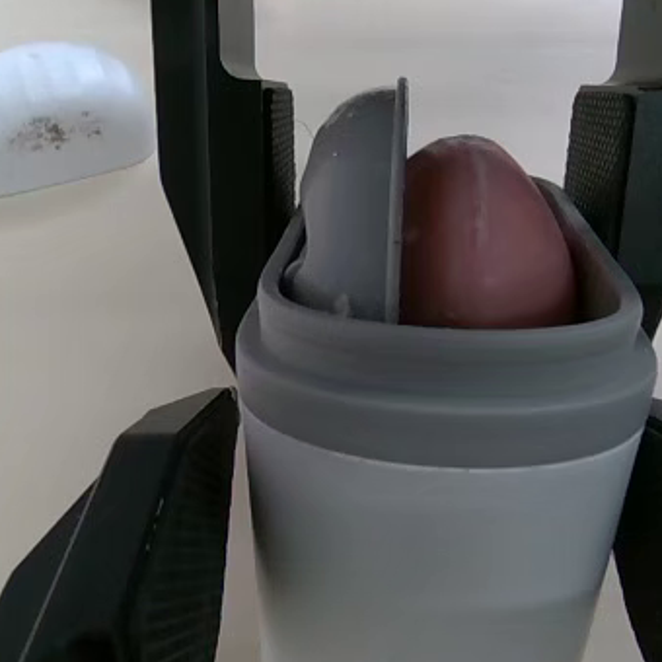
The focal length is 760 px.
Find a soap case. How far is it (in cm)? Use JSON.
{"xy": [433, 567], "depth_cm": 7.4}
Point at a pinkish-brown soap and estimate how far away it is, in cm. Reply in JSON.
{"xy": [481, 224], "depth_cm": 7.9}
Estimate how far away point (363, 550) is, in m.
0.07
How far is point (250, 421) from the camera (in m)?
0.08
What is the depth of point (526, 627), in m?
0.08
